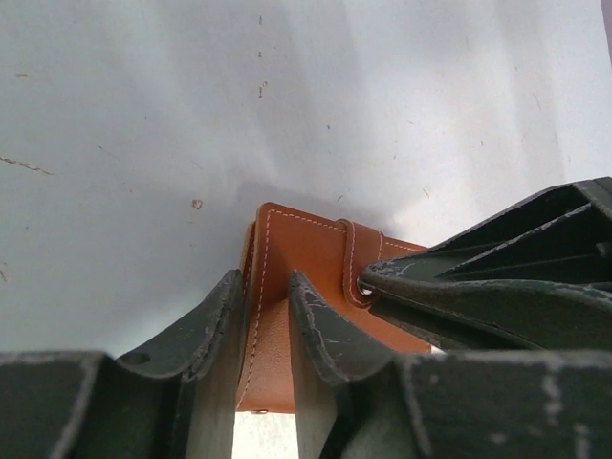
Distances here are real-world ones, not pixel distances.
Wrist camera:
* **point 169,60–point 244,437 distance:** 5.8 inches
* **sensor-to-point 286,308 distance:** 6.1 inches
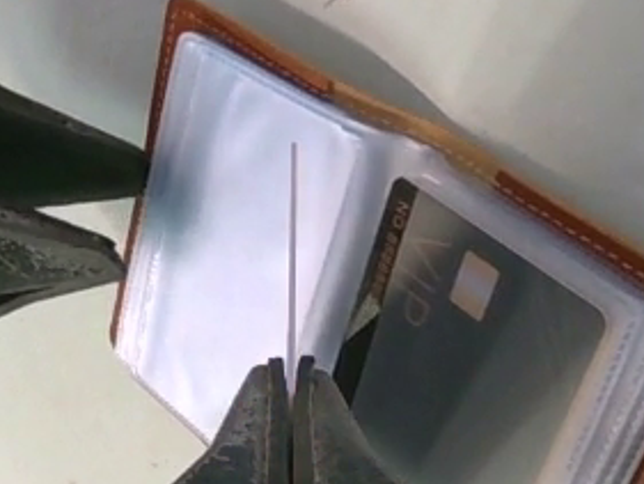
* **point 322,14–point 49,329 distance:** 6.4 inches
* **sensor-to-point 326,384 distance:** 5.2 inches
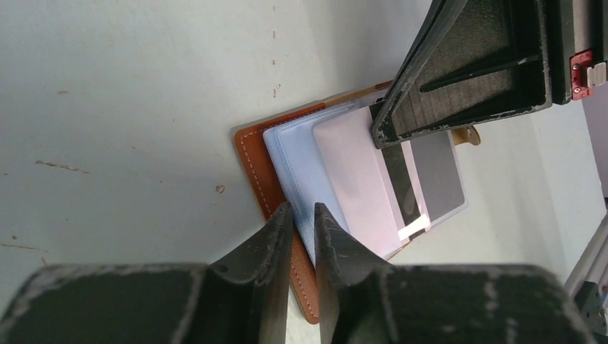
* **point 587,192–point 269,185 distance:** 18.8 inches
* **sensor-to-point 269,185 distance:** 6.0 inches
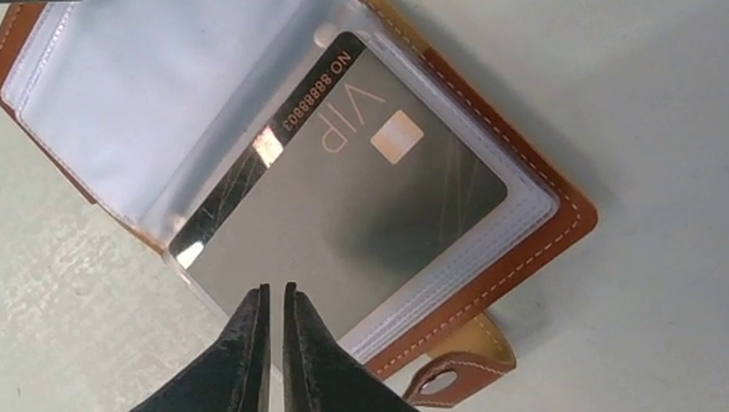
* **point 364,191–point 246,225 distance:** 1.4 inches
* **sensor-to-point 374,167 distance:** 6.2 inches
